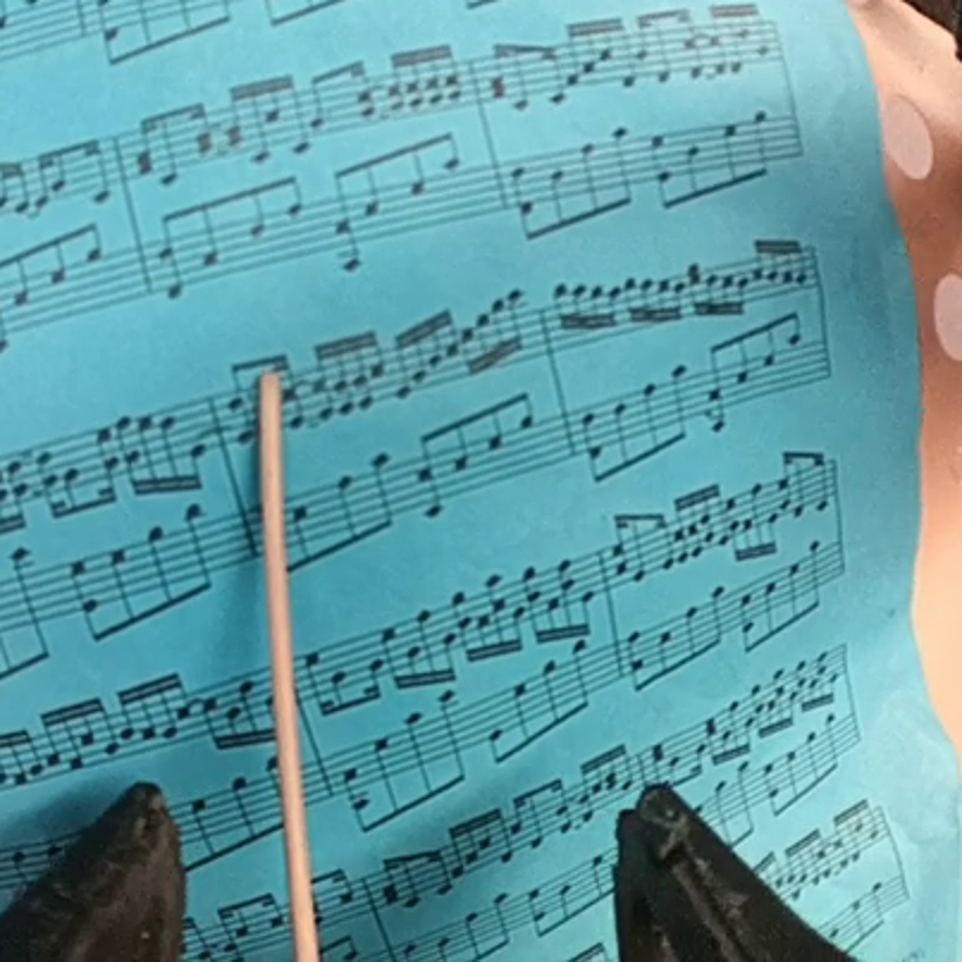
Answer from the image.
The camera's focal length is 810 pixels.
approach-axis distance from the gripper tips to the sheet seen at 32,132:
1.6 in
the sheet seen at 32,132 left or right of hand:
left
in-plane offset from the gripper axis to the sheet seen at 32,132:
2.0 in to the left / 3.2 in up
